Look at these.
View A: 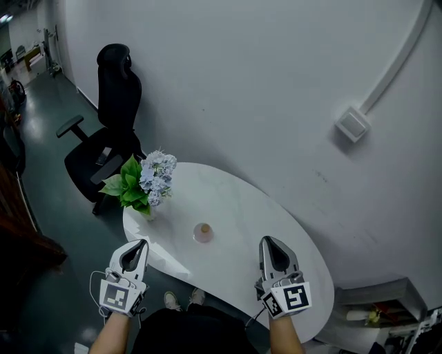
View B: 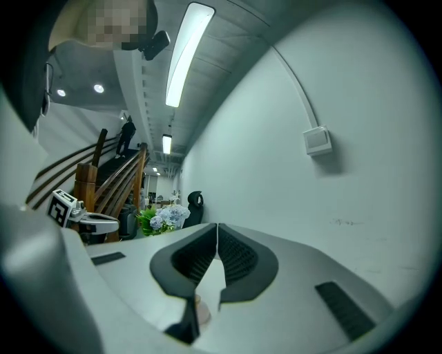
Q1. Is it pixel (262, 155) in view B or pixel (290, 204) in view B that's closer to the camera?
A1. pixel (290, 204) in view B

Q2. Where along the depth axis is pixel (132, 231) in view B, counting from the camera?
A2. 170.1 cm

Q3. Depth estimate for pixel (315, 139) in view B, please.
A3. 26.7 cm

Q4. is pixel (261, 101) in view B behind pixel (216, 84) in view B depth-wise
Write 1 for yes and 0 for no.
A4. 0

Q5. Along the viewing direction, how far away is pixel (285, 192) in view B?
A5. 39.6 cm

